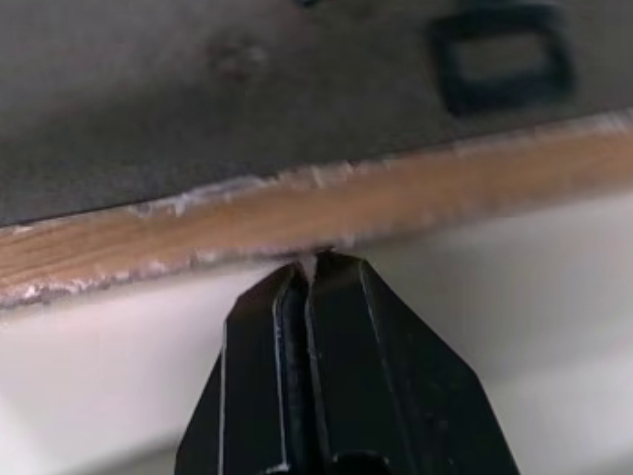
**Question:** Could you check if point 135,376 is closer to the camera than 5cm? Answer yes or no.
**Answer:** No.

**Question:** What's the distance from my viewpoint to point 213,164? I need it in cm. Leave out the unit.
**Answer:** 9.1

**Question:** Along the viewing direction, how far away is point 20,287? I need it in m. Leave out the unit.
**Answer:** 0.084

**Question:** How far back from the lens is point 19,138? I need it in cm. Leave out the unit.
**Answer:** 8.7

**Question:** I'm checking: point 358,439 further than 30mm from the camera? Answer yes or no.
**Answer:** Yes.

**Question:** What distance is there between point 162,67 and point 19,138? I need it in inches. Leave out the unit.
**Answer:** 0.8

